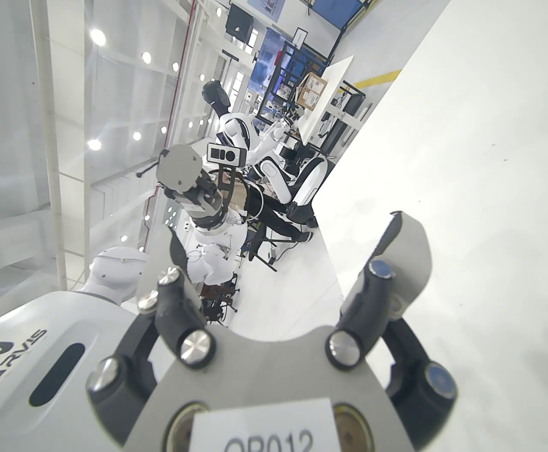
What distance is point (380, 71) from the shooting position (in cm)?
208.6

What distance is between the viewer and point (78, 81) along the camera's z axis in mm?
2647

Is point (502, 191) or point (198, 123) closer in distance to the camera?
point (502, 191)

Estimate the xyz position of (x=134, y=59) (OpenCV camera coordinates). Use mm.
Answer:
(-2627, -2836, 3482)

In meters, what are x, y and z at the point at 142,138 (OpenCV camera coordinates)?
(-3.111, -1.769, 4.419)

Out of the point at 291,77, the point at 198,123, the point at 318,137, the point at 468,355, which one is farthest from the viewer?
the point at 198,123

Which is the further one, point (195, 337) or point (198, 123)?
point (198, 123)

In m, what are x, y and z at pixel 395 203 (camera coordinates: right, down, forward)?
(0.196, -0.018, 0.322)

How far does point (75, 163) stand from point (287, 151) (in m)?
3.486

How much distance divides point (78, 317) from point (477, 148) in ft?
2.075

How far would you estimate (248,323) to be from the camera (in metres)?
3.159

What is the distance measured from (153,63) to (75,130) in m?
2.146

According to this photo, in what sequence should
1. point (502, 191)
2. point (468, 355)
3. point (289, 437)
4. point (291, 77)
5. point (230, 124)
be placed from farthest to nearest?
point (291, 77) → point (230, 124) → point (502, 191) → point (468, 355) → point (289, 437)

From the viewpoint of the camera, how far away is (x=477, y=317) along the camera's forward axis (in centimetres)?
17.7

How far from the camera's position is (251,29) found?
13.264ft

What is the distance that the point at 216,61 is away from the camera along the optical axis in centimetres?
488.9

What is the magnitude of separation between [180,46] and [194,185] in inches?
235.22

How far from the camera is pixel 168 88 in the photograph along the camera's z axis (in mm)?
4575

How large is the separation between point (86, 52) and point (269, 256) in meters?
3.885

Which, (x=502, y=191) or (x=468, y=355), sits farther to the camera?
(x=502, y=191)

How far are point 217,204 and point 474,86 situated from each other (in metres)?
0.408

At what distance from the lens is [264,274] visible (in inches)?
129.76

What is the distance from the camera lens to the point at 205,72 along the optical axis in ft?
16.351
